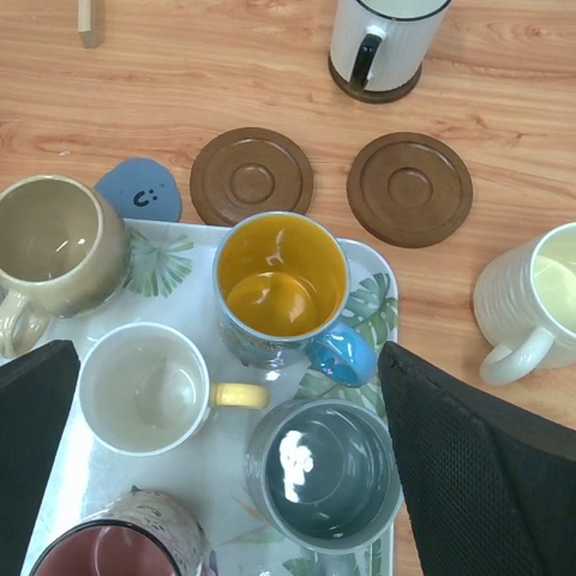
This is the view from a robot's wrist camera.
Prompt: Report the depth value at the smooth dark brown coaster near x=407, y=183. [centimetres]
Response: 46.3 cm

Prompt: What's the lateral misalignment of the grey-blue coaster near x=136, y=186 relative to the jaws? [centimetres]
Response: left by 9.1 cm

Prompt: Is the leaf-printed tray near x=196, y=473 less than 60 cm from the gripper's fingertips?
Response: yes

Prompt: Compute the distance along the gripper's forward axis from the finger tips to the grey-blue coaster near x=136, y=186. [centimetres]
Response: 28.8 cm

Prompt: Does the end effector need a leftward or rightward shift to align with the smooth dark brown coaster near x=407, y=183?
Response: right

